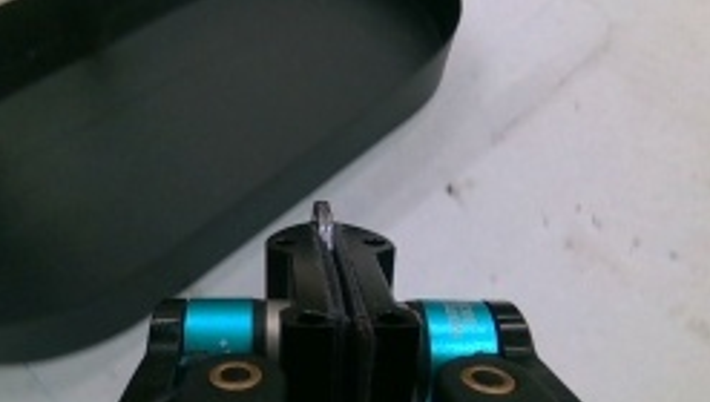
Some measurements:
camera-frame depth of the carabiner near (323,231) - 11cm
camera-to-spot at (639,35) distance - 35cm
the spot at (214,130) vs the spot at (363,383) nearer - The spot at (363,383)
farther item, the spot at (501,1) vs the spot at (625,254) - The spot at (501,1)
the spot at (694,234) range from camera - 27cm
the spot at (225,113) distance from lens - 28cm
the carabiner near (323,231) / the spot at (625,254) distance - 19cm
